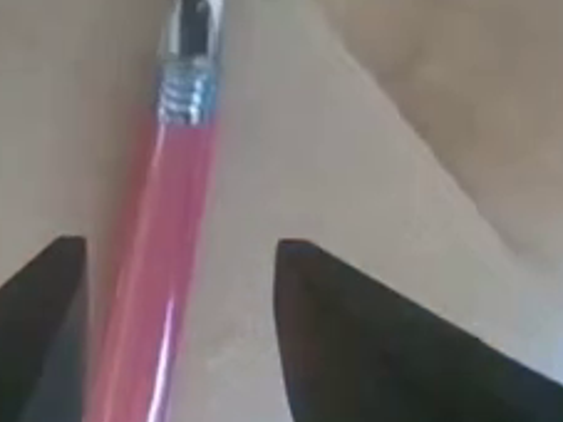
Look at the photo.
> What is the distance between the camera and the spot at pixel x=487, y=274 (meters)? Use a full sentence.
In this image, the depth of the spot at pixel x=487, y=274 is roughly 0.193 m.
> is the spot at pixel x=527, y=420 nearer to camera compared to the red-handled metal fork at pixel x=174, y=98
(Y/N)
Y
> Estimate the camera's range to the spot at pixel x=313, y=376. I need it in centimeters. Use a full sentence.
The camera is separated from the spot at pixel x=313, y=376 by 9.6 cm.
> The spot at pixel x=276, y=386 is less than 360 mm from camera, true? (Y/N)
Y
